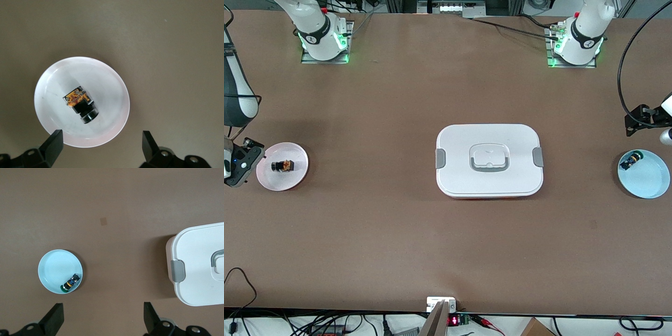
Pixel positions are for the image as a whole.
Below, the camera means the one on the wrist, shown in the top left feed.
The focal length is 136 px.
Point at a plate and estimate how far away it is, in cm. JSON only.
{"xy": [115, 87], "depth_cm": 26.6}
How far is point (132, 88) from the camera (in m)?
0.27
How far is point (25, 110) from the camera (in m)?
0.28
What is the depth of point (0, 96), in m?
0.28
